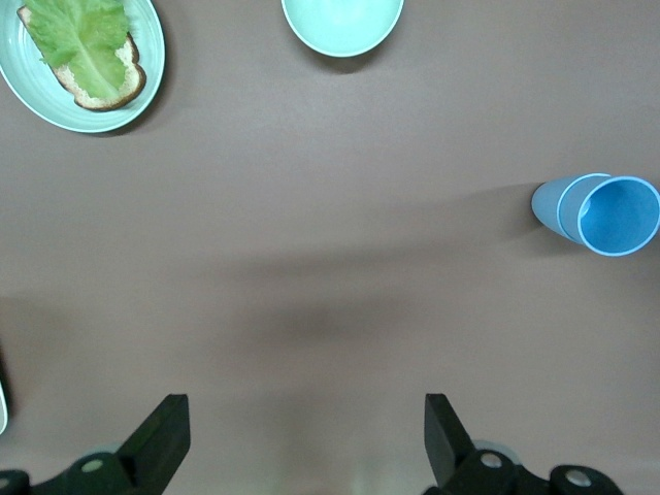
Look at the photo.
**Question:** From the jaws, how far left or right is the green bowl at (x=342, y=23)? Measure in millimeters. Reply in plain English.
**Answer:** With respect to the gripper tips, the lateral displacement of the green bowl at (x=342, y=23) is 21 mm to the right.

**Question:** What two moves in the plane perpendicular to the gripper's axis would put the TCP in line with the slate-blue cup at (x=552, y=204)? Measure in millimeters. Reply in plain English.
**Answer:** The in-plane displacement from the gripper axis to the slate-blue cup at (x=552, y=204) amounts to 268 mm to the right and 91 mm up.

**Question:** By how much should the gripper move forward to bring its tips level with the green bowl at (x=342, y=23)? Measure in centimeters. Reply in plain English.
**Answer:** Depth-wise, along the approach, the green bowl at (x=342, y=23) lies in front of the fingers by 33.0 cm.

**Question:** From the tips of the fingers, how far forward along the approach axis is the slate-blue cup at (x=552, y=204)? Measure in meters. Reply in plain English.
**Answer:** Along where the gripper points, the separation between its tips and the slate-blue cup at (x=552, y=204) is 0.314 m.

